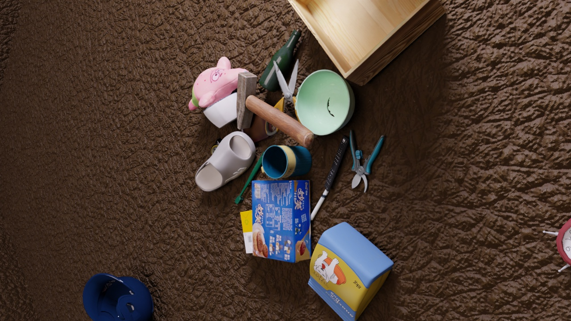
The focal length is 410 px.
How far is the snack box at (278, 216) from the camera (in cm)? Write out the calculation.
Opposite edges: (281, 180), (281, 260)
True span across the view ≈ 21.1 cm
Span in the image = 260 - 180 = 80 px
Depth = focal length · true span / span in the image = 410 · 21.1 / 80 = 108.1 cm
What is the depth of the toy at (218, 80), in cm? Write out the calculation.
Opposite edges: (190, 110), (243, 68)
True span across the view ≈ 19.9 cm
Span in the image = √((243 - 190)² + (110 - 68)²) = 68 px
Depth = focal length · true span / span in the image = 410 · 19.9 / 68 = 120.0 cm
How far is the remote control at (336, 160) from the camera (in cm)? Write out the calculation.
Opposite edges: (347, 136), (325, 190)
True span across the view ≈ 14.2 cm
Span in the image = √((347 - 325)² + (190 - 136)²) = 58 px
Depth = focal length · true span / span in the image = 410 · 14.2 / 58 = 100.4 cm
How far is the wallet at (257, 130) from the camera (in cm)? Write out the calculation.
Opposite edges: (253, 116), (275, 132)
True span across the view ≈ 8.0 cm
Span in the image = √((275 - 253)² + (132 - 116)²) = 27 px
Depth = focal length · true span / span in the image = 410 · 8.0 / 27 = 121.5 cm
